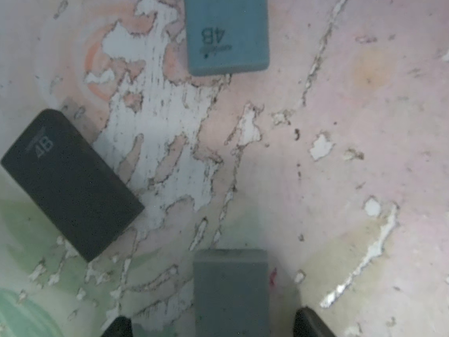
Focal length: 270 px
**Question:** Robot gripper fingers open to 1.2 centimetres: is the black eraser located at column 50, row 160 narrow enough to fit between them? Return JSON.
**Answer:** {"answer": false}

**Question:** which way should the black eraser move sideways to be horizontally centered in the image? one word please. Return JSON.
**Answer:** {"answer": "right"}

